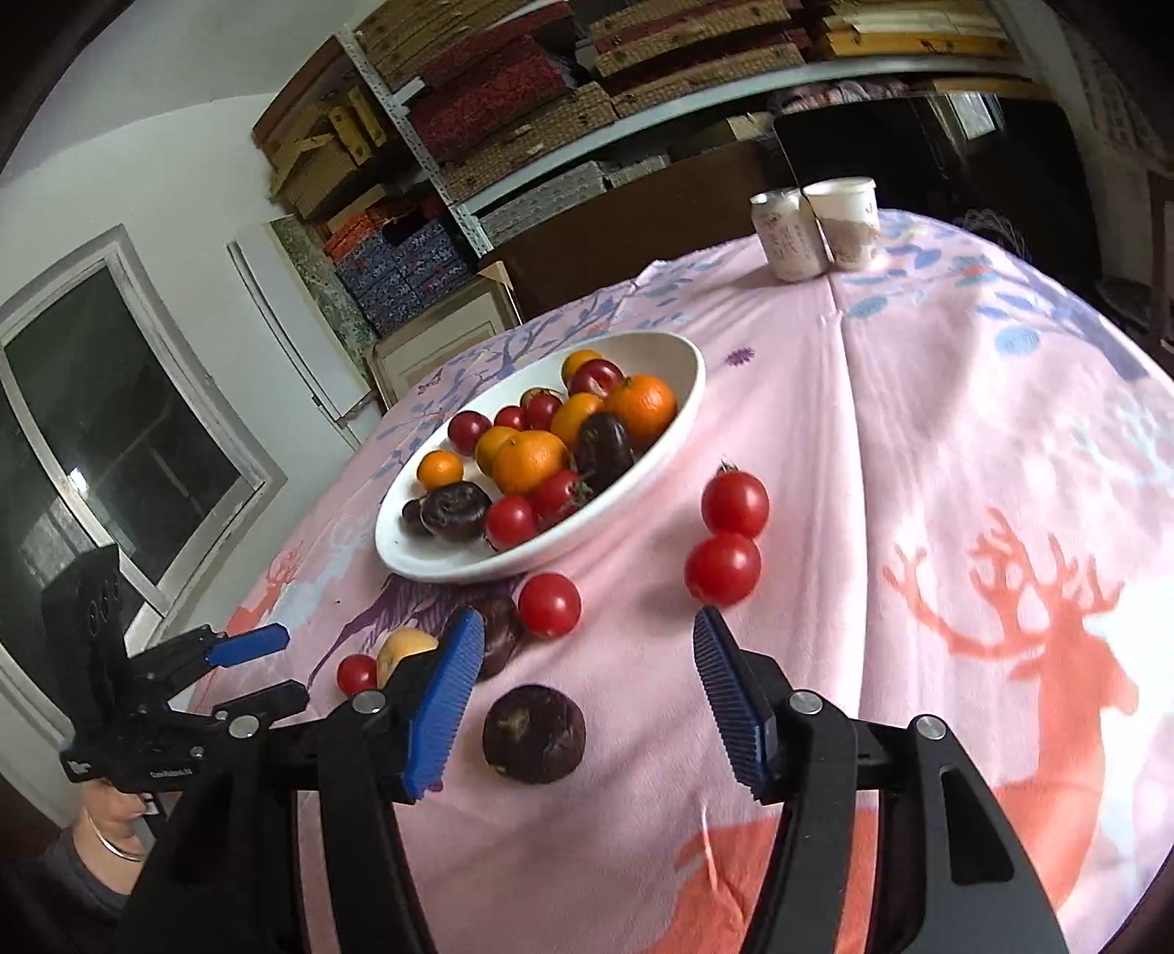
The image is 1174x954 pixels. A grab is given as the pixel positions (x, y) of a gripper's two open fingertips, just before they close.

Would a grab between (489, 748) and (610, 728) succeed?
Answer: Yes

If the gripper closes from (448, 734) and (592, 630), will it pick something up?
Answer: No

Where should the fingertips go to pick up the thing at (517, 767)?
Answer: [[499, 802], [586, 678]]

